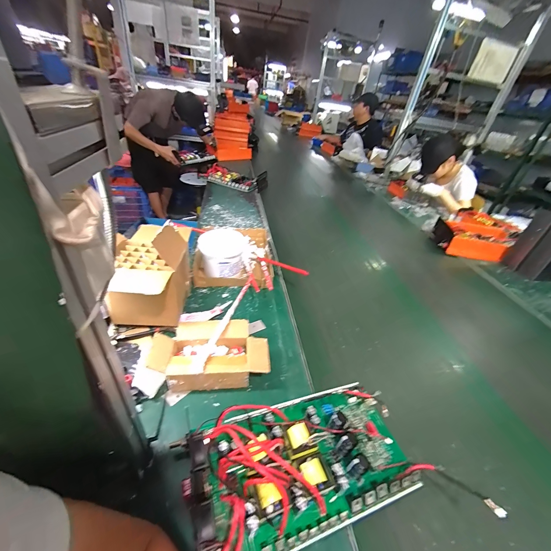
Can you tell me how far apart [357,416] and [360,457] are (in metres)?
0.094

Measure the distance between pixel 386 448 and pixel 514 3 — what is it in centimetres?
267.7

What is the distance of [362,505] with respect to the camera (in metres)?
0.363

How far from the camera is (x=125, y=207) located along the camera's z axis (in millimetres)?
2161

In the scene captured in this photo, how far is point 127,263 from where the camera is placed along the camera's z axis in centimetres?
53.5

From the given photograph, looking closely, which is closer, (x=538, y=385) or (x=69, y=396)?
(x=69, y=396)

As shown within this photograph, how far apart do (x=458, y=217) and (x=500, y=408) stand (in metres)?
1.136

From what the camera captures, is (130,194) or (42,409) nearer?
(42,409)

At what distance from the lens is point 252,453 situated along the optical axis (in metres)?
0.363

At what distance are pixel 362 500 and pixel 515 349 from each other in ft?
1.828

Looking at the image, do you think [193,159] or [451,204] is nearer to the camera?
[451,204]

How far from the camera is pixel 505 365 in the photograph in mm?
619

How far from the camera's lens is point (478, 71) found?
1.777 meters

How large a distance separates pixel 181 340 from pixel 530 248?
49.39 inches

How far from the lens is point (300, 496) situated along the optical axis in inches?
13.67

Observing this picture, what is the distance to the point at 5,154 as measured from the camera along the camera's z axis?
0.137 metres

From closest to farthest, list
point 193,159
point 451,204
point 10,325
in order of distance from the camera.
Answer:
point 10,325 → point 451,204 → point 193,159

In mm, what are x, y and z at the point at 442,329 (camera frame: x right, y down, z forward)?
(492, 160, 755)

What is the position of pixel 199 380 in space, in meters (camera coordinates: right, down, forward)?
(-0.139, 0.191, 0.466)

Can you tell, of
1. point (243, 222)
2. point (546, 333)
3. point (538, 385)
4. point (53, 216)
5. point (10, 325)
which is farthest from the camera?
point (243, 222)

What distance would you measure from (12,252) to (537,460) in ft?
2.643

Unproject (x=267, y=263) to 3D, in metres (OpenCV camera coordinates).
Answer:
(-0.026, -0.040, 0.827)

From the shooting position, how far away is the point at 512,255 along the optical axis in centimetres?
100.8
